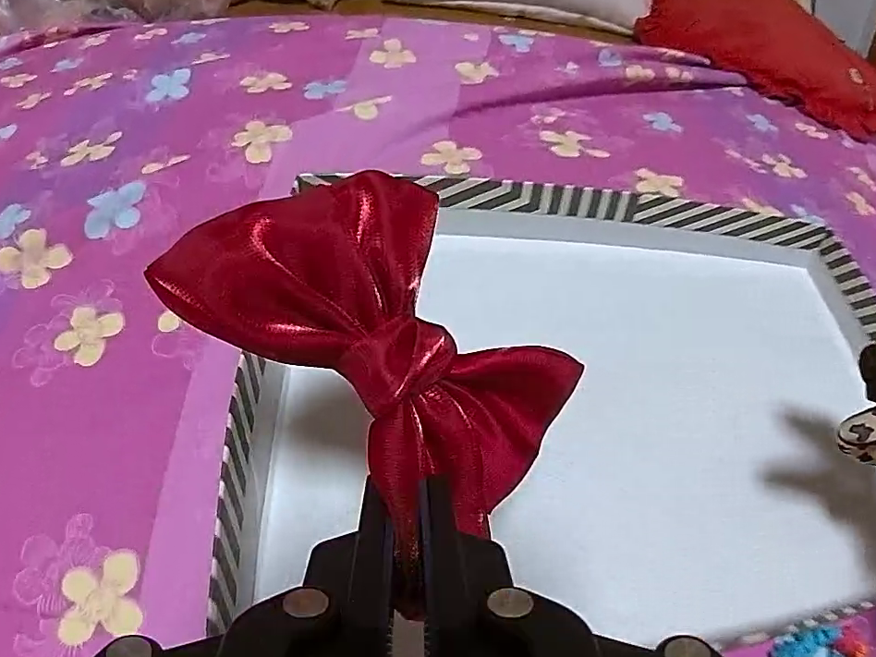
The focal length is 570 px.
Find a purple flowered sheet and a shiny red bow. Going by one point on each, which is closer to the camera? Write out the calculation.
Purple flowered sheet: at (41, 242), depth ≈ 27.4 cm
Shiny red bow: at (355, 316), depth ≈ 12.7 cm
Compare the depths: 12.7 < 27.4
Closer: shiny red bow
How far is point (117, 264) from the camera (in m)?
0.279
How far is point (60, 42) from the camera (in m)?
0.546
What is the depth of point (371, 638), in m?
0.073
